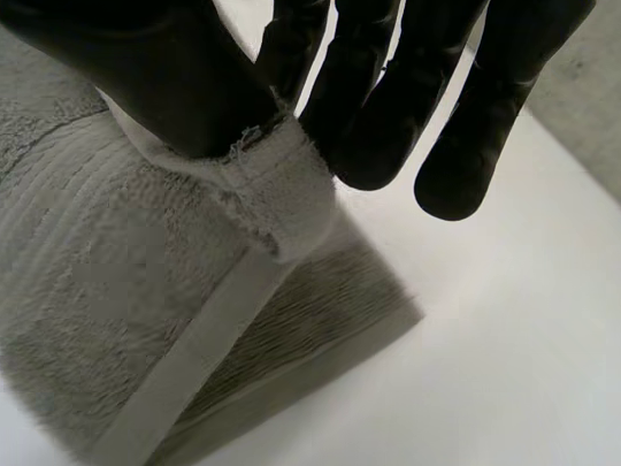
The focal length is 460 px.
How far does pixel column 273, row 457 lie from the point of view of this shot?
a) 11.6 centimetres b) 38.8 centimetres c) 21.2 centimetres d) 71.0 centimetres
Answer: c)
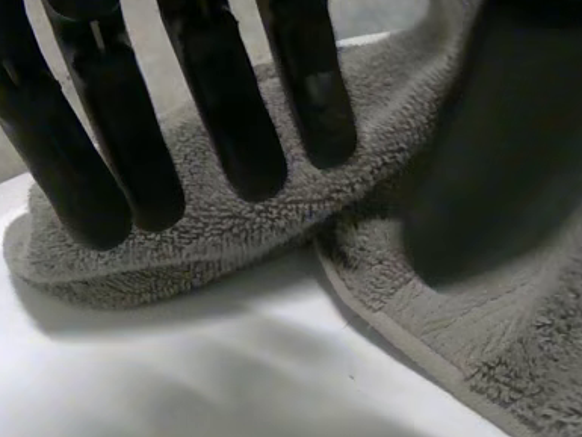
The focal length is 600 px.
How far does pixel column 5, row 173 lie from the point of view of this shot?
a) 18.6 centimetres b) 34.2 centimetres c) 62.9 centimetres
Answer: c)
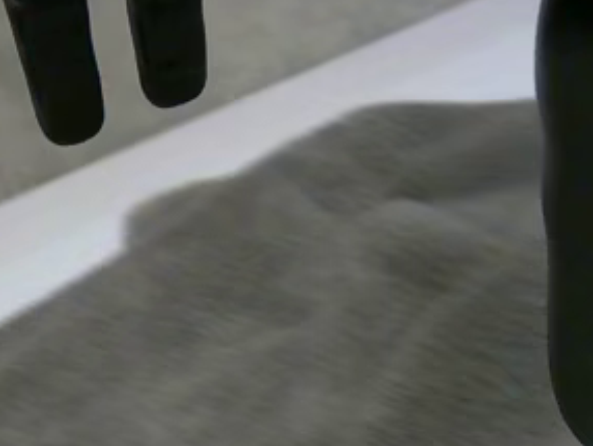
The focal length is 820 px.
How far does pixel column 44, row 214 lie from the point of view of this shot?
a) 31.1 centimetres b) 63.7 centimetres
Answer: b)
